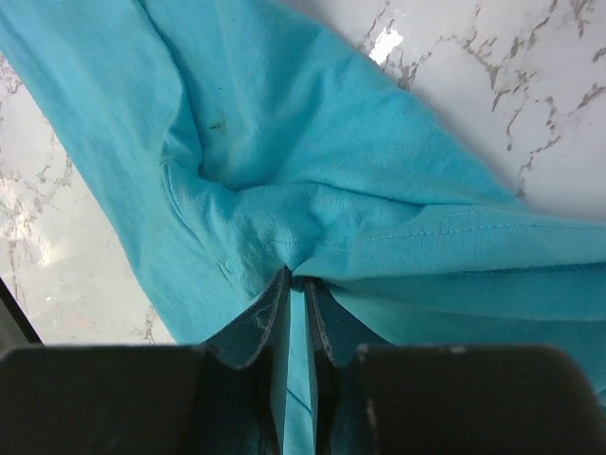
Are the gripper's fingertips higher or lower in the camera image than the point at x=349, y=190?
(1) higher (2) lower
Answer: 2
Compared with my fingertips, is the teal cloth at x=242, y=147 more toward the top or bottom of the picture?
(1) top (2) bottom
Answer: 1
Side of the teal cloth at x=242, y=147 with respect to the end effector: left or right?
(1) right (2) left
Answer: 2
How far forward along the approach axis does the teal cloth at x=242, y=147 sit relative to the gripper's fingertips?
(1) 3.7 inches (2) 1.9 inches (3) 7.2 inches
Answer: 2
